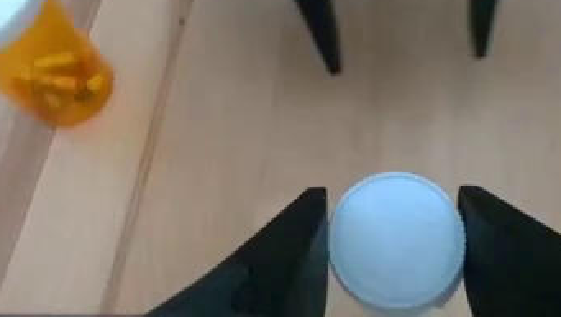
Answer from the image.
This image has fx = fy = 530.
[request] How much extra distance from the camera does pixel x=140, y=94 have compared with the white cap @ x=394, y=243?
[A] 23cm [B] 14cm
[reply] [B]
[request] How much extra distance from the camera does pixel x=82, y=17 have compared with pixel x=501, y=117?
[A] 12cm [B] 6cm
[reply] [B]
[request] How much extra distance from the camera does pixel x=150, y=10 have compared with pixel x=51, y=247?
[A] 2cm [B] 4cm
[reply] [B]
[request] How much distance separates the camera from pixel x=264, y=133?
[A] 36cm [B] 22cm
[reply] [B]
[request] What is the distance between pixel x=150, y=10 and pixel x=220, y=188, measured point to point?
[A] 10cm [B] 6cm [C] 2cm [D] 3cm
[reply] [A]
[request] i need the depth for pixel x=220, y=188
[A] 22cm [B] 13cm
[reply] [A]
